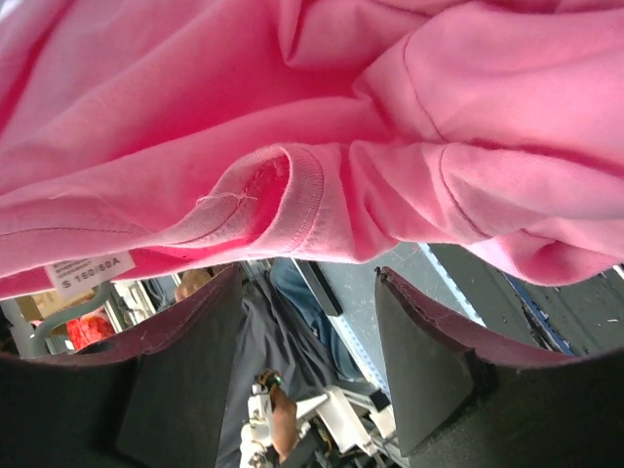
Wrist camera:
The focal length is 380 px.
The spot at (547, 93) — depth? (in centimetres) 9.8 centimetres
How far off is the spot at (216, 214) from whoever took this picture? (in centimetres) 14.8 centimetres
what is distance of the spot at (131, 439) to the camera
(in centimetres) 6.4 centimetres
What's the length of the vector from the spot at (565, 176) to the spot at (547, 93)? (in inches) 0.9 inches
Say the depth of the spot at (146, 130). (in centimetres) 17.6 centimetres
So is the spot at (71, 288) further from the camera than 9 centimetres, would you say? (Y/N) Y
